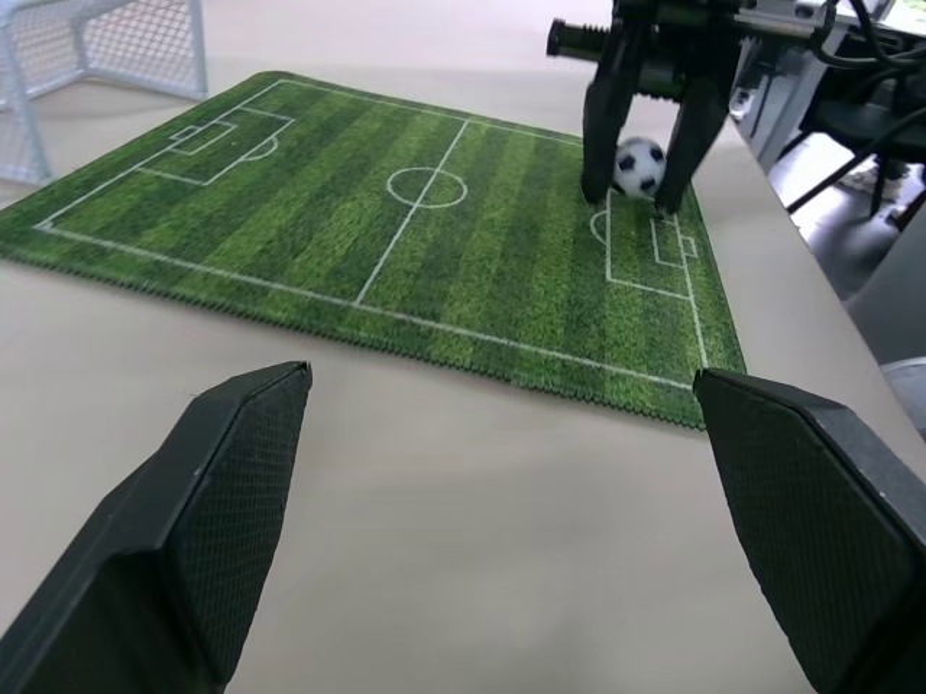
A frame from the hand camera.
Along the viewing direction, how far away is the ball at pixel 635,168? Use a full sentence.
The distance between the lens and the ball at pixel 635,168 is 22.6 centimetres.
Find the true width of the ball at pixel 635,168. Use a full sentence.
In reality, the ball at pixel 635,168 is 1.9 centimetres wide.
